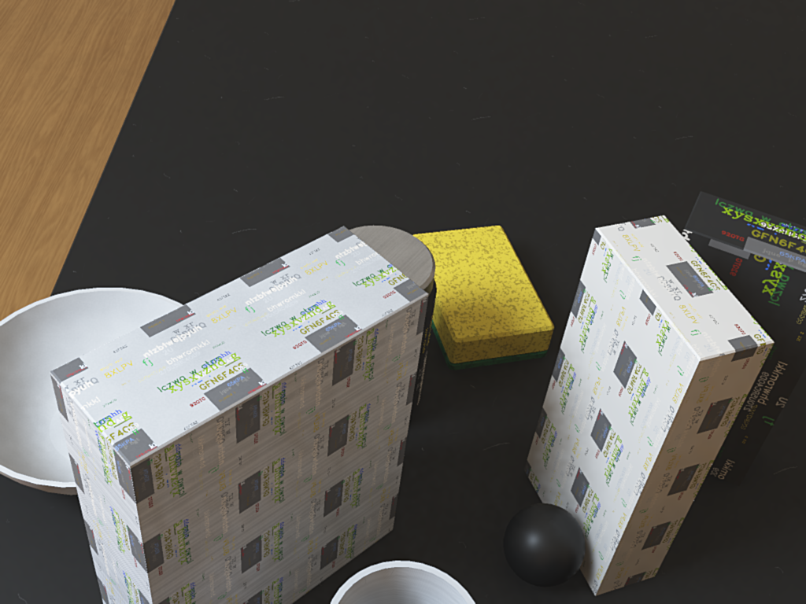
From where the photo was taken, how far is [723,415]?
18.20 inches

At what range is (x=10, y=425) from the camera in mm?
587

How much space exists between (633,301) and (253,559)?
21.8 centimetres

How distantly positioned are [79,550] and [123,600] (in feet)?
0.281

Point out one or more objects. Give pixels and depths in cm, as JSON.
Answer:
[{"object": "box", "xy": [248, 430], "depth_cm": 40.4}]

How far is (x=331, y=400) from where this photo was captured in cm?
43.7

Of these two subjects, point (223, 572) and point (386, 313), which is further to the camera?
point (223, 572)

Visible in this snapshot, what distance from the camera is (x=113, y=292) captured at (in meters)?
0.629

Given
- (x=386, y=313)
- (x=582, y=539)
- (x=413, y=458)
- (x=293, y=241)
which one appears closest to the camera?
(x=386, y=313)

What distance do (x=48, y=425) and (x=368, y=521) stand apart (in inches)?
8.27

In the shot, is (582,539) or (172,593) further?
(582,539)

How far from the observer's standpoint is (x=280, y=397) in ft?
1.333

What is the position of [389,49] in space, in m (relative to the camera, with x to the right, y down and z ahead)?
(-0.014, -0.248, 0.969)

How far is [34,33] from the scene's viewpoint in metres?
2.239

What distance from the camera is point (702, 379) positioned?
1.416 feet

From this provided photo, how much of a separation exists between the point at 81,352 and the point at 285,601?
0.716ft

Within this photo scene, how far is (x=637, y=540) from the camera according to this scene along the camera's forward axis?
0.524m

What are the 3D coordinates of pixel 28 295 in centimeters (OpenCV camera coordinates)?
(-62.4, -1.1, 164.5)
